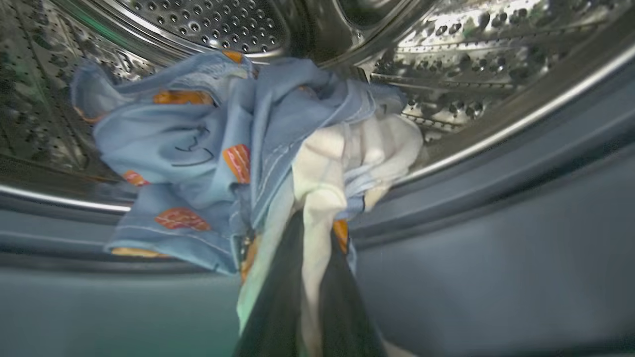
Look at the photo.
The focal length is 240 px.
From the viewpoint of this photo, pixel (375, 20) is 31 centimetres away.
